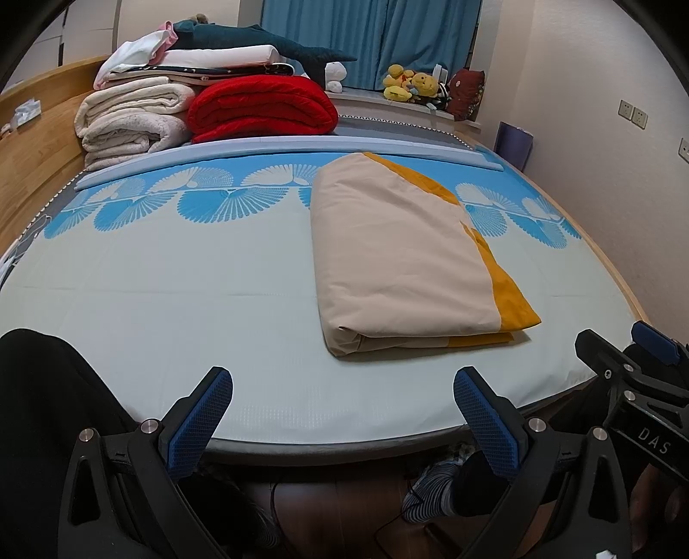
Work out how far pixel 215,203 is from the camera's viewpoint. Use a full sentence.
Pixel 215,203 appears at a camera distance of 51.1 centimetres.
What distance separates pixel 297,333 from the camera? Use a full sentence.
Pixel 297,333 has a depth from the camera of 31.4 centimetres.
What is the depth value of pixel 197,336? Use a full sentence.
The estimated depth of pixel 197,336 from the camera is 29.1 centimetres.
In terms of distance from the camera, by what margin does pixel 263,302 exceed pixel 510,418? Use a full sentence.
Pixel 263,302 is farther from the camera than pixel 510,418 by 26.8 centimetres.
